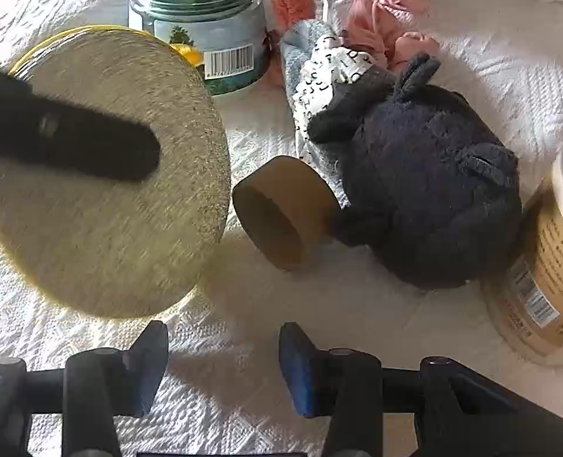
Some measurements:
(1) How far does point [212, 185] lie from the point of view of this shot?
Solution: 6 in
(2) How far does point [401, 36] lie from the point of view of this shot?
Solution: 9 in
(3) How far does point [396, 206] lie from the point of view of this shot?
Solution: 6 in
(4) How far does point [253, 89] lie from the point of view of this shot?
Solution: 10 in
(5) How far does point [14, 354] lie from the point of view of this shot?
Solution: 6 in
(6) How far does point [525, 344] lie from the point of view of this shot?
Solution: 7 in
